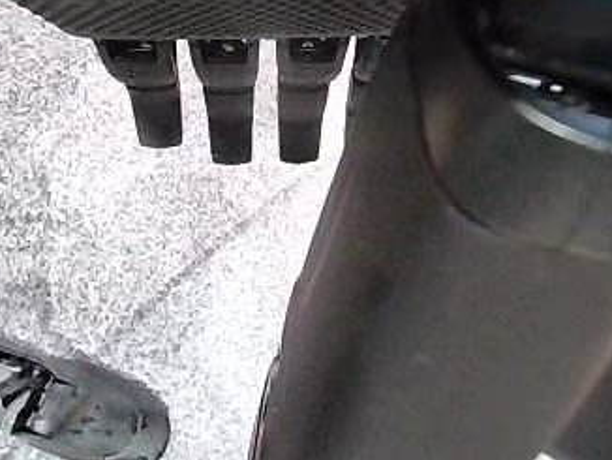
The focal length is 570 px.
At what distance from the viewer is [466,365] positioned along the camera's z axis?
2.49 inches

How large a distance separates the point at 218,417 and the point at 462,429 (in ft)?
1.478

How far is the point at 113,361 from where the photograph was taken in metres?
0.467

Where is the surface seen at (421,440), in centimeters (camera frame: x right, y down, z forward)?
(1.4, 2.6, 7.3)

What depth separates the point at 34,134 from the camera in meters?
0.473

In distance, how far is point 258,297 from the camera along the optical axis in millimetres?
519

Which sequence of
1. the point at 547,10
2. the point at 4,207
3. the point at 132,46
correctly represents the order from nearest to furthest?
the point at 547,10 → the point at 132,46 → the point at 4,207

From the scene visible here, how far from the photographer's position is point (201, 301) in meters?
0.500

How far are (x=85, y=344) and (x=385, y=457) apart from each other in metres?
0.434

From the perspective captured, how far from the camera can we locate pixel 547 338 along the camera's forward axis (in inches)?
2.35

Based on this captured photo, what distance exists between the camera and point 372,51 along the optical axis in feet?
0.395

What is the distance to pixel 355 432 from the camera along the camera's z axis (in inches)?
2.92

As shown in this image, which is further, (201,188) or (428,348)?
(201,188)

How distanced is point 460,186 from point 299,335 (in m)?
0.032

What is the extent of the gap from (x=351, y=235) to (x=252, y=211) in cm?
47.1

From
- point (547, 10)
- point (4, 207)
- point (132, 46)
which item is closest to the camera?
point (547, 10)

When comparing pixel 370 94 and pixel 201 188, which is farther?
pixel 201 188

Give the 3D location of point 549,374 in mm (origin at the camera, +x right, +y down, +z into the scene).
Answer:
(25, 15, 63)

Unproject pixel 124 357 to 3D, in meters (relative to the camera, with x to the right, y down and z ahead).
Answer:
(-0.151, 0.106, 0.470)

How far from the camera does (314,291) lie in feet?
0.233

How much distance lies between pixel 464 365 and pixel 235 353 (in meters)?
0.456

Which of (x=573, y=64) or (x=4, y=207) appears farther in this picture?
(x=4, y=207)

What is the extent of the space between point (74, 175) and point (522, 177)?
483 millimetres
